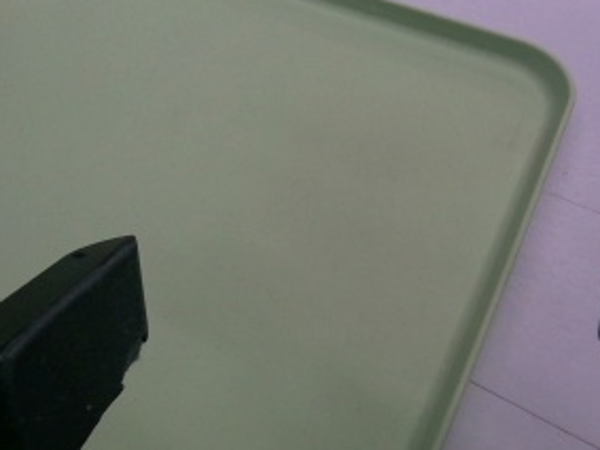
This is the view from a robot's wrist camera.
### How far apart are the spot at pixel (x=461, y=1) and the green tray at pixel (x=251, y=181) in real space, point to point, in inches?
It's about 6.9 inches.

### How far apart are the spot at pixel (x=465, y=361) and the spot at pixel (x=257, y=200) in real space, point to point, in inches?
It's about 4.5 inches.

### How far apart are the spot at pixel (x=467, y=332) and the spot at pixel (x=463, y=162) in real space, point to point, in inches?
It's about 3.3 inches.

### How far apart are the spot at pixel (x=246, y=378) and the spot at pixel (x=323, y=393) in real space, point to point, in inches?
It's about 1.2 inches.

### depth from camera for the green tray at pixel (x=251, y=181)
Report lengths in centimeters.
22.2 centimeters.

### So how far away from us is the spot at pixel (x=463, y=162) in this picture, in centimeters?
It's 21.9 centimeters away.

